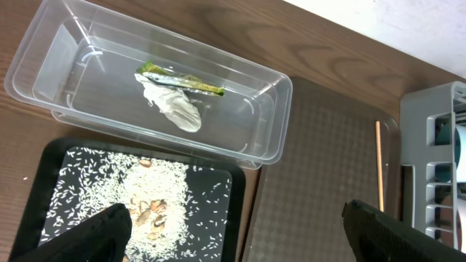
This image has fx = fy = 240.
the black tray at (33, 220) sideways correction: 25.7 centimetres left
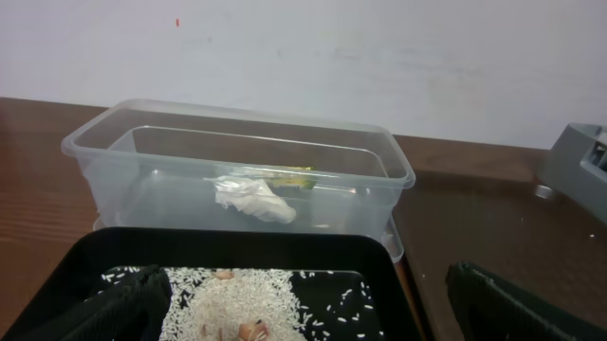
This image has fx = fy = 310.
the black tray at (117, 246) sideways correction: 16.8 centimetres left
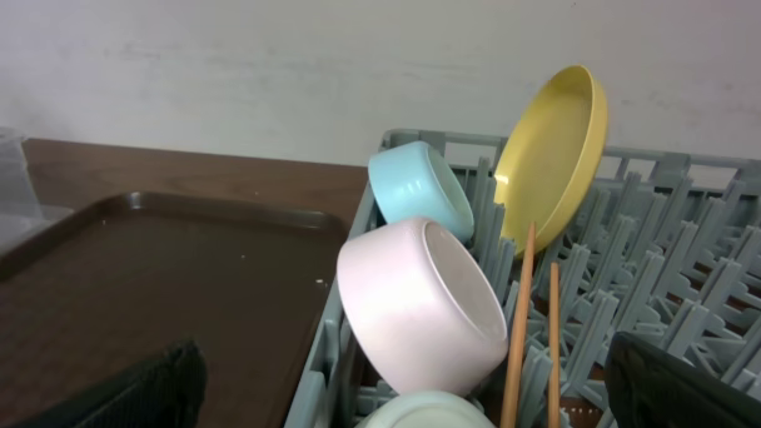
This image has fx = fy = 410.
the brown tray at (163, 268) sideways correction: 22.2 centimetres left
